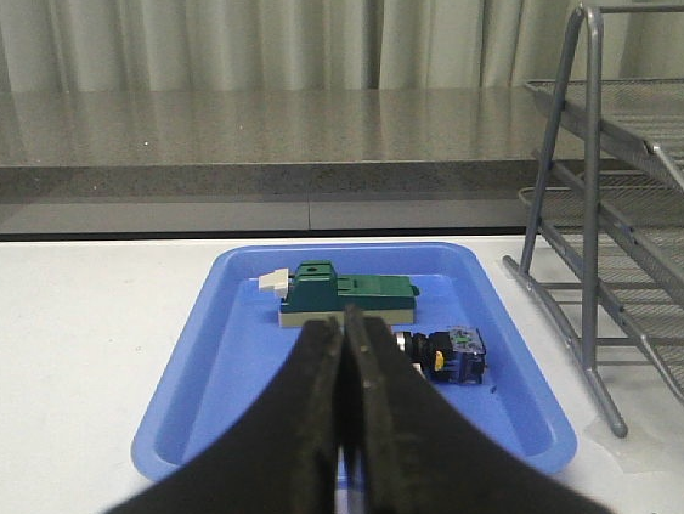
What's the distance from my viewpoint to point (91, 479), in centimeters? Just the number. 38.0
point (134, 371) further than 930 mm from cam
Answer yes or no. no
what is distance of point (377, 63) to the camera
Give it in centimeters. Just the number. 127.4
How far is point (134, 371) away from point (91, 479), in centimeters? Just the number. 11.3
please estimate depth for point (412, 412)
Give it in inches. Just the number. 3.1
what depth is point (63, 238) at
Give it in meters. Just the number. 0.741
